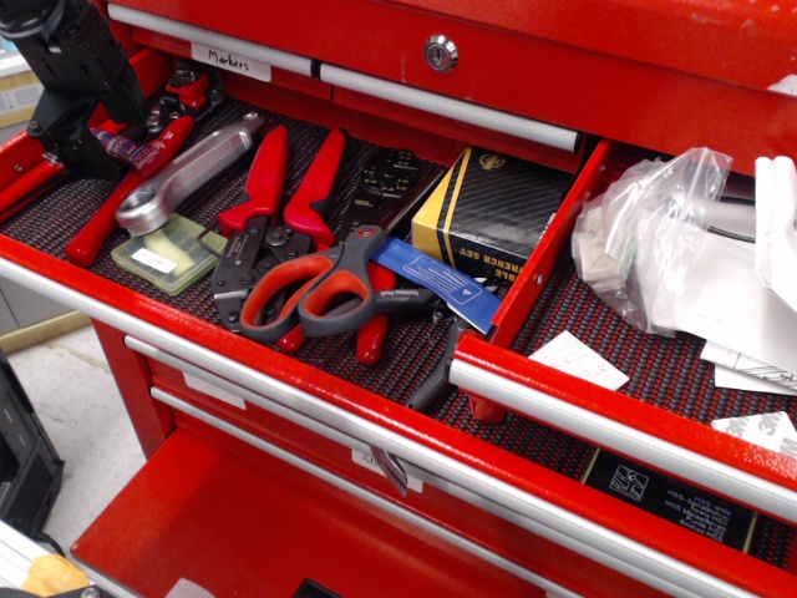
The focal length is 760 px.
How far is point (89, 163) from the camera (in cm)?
46.8
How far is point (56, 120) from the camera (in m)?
0.438
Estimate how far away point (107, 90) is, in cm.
44.4
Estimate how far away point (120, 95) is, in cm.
50.4
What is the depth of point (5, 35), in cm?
41.5
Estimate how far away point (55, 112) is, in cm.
44.1
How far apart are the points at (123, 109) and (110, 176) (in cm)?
5.9
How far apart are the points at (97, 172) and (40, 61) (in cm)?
7.3
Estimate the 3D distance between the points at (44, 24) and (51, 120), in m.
0.053
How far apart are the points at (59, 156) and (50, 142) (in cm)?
0.9
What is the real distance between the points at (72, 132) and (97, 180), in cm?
4.9
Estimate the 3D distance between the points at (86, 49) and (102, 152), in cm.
7.2
